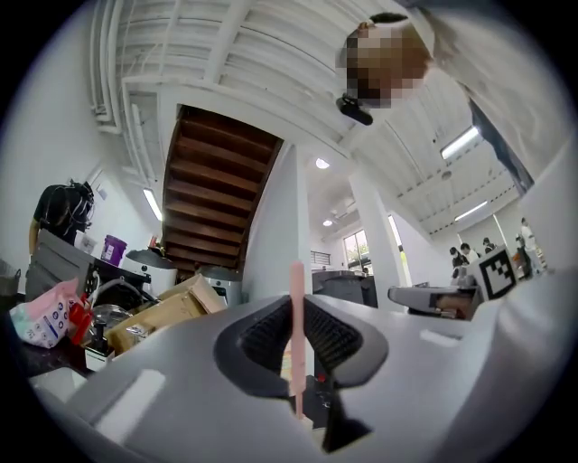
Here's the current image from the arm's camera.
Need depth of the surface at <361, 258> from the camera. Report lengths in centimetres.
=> 584.8 centimetres or so.
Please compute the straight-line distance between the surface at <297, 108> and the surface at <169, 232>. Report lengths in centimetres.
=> roughly 237.5 centimetres
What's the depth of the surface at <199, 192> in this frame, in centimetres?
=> About 150.5 centimetres.
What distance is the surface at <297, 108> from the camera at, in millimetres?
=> I'd estimate 1190 millimetres.
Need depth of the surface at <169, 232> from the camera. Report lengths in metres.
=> Maybe 1.647 metres.
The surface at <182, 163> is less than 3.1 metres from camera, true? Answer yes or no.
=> yes
